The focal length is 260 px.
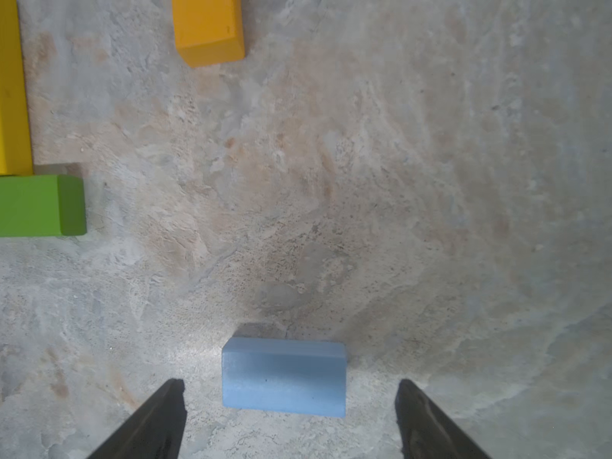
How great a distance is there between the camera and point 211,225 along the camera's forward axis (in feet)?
0.441

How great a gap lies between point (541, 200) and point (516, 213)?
12 mm

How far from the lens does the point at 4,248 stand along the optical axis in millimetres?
141

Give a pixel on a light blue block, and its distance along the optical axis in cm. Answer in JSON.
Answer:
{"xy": [285, 376], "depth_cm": 11.6}

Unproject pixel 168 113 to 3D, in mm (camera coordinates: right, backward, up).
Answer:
(-73, -134, 57)

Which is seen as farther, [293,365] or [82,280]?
[82,280]

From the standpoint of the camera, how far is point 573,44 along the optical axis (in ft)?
0.410

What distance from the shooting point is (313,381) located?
4.57 inches

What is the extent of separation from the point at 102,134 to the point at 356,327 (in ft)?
0.554

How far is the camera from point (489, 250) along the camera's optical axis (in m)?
0.129

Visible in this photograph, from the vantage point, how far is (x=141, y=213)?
136 mm

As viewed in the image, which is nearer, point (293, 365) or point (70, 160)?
point (293, 365)

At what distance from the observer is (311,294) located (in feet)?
0.437

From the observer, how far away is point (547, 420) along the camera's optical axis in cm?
13.0

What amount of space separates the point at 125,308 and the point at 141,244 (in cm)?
3.6

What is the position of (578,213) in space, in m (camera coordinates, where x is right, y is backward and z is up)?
(0.122, -0.126, 0.006)

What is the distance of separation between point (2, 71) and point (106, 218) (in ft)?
0.288
